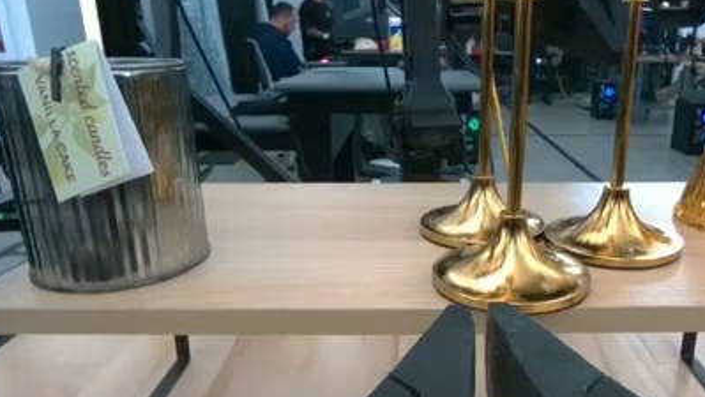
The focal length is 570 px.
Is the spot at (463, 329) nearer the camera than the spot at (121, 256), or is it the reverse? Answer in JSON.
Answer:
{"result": "spot at (463, 329)"}
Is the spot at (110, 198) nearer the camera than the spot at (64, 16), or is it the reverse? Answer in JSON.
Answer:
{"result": "spot at (110, 198)"}
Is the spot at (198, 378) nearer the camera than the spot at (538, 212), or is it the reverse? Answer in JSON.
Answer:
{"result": "spot at (538, 212)"}
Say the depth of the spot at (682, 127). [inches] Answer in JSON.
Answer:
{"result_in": 180.2}
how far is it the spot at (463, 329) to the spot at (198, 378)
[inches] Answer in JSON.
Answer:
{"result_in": 15.5}
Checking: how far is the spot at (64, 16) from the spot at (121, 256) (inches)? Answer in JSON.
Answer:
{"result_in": 212.5}
